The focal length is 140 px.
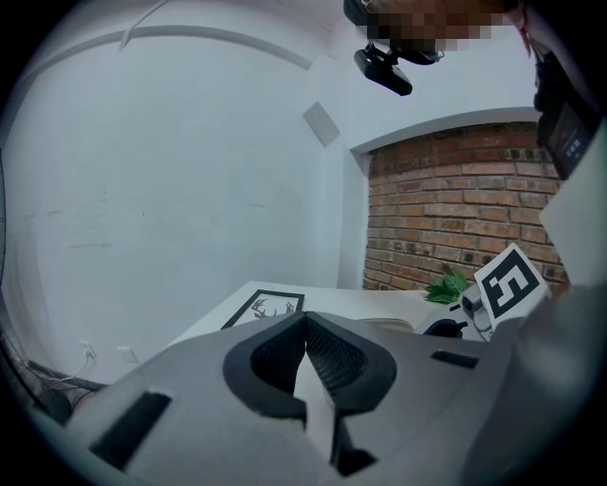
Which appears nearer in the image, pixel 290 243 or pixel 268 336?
pixel 268 336

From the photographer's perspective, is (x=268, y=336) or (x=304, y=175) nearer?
(x=268, y=336)

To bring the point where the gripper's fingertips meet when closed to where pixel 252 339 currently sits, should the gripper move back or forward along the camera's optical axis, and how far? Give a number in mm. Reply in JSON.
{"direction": "back", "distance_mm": 47}

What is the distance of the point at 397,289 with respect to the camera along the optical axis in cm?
62.2

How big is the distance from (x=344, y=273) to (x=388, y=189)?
1.667 ft

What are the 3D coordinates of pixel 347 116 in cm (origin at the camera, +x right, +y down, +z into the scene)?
(25.6, -72.4, 65.2)

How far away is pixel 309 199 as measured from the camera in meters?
0.750

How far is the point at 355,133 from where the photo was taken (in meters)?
0.631

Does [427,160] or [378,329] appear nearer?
[378,329]

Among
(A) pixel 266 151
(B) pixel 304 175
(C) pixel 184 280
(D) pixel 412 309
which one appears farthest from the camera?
(B) pixel 304 175

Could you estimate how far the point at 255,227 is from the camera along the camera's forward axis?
2.010 ft

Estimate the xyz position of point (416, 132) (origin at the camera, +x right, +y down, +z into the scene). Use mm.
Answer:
(491, -472, 430)

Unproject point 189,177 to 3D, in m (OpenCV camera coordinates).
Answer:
(-0.448, -0.252, 0.446)

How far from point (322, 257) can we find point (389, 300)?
1.441ft

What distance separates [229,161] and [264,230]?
0.337 m

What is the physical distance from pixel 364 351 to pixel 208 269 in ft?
2.063

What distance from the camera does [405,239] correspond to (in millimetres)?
599

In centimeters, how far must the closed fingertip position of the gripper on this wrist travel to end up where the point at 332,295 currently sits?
36.5

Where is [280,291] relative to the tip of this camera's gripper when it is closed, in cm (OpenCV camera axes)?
(-8.4, 11.4, 34.3)

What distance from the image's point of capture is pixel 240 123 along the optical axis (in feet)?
1.693

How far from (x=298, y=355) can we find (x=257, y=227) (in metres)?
0.588

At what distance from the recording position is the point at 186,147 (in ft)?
1.371

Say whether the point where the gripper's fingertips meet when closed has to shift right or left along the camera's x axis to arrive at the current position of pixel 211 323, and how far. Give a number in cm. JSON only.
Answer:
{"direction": "left", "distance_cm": 21.6}

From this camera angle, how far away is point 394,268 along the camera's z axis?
64.5cm

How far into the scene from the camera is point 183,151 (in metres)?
0.415

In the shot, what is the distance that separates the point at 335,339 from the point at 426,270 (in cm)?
69.1

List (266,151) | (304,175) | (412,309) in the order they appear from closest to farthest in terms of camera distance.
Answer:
(412,309), (266,151), (304,175)
